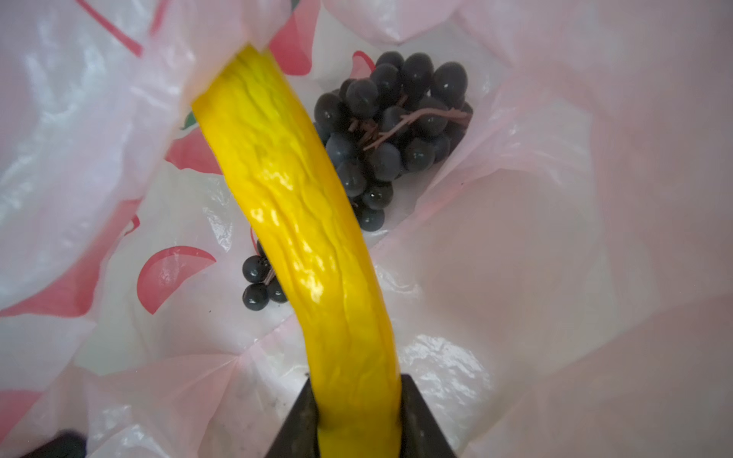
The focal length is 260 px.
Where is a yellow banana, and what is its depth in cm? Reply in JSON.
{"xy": [258, 131], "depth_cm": 5.8}
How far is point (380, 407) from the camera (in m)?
0.070
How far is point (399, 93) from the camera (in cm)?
15.2
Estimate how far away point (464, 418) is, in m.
0.156
